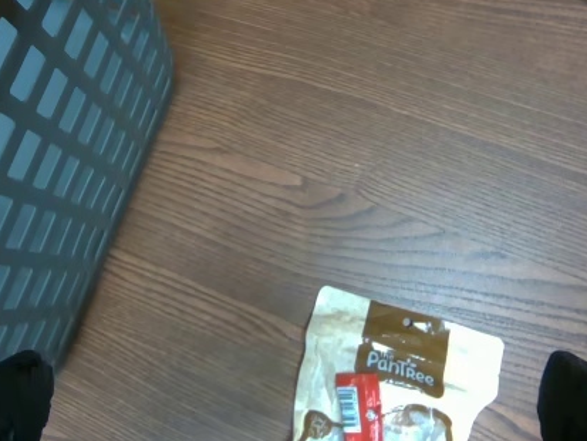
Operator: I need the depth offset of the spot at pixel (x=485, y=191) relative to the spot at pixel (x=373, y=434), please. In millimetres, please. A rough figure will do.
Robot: Approximately 59 millimeters
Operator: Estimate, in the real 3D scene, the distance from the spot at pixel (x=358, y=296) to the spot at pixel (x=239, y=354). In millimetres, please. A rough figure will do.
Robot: Approximately 114 millimeters
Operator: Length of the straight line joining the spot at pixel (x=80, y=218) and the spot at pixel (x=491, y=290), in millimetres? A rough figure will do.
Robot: Approximately 331 millimeters
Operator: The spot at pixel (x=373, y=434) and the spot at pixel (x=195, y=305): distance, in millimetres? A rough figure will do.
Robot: Approximately 179 millimeters
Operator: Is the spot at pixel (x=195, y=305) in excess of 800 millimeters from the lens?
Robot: No
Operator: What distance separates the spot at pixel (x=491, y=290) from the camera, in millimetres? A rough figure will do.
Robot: Approximately 392 millimeters
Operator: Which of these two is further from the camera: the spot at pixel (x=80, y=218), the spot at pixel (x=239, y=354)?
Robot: The spot at pixel (x=239, y=354)
